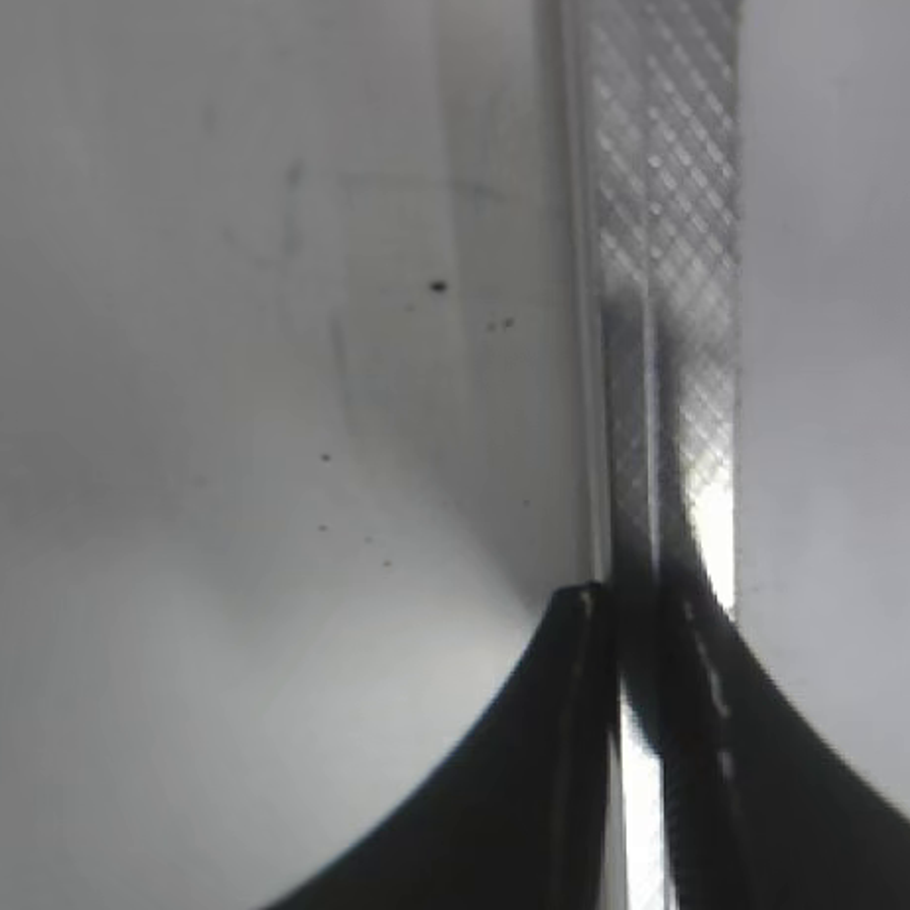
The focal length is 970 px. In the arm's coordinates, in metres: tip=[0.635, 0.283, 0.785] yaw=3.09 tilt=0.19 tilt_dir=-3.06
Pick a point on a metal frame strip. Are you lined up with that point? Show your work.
Metal frame strip: at (660, 260)
Where the gripper would land: (615, 669)
Gap right in the image ≈ 0.003 m
Gap up in the image ≈ 0.053 m
Image right, in the arm's axes = (cos(yaw), sin(yaw)) = (cos(3.09), sin(3.09)) = (-0.999, 0.052)
Image up, in the arm's axes = (-sin(yaw), cos(yaw)) = (-0.052, -0.999)
Move = gap right * image right + gap up * image up = 0.003 * (-0.999, 0.052) + 0.053 * (-0.052, -0.999) = (-0.006, -0.053) m
Goal = tip + move = (0.635, 0.283) + (-0.006, -0.053) = (0.629, 0.230) m
Length of the move = sqrt((-0.006)^2 + (-0.053)^2) = 0.053 m
Lined up (within 0.02 m)? 0.053 >= 0.02, so no
